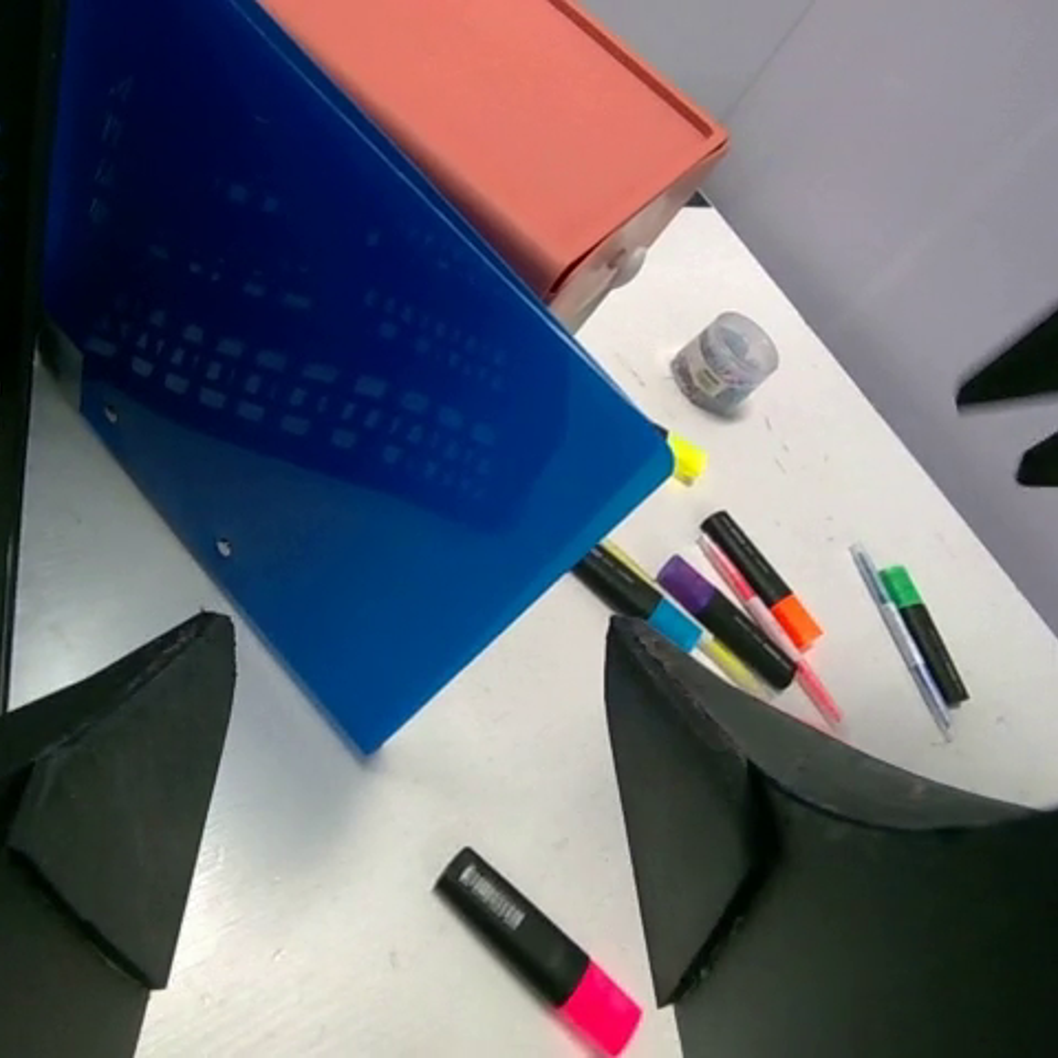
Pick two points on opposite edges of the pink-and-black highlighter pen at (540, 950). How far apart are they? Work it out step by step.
Physical size ≈ 2.5 cm
Edges: (519, 972), (561, 930)
Apparent size = √((561 − 519)² + (972 − 930)²) = 59 px
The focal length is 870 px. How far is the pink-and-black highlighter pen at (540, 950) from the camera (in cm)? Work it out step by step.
Depth = focal length × physical size / apparent size = 870 × 2.5 / 59 = 36.9 cm
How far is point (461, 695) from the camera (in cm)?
44.2
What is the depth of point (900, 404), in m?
0.827
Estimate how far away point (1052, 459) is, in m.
0.287
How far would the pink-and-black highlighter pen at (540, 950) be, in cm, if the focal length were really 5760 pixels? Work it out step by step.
Depth = focal length × physical size / apparent size = 5760 × 2.5 / 59 = 244.1 cm
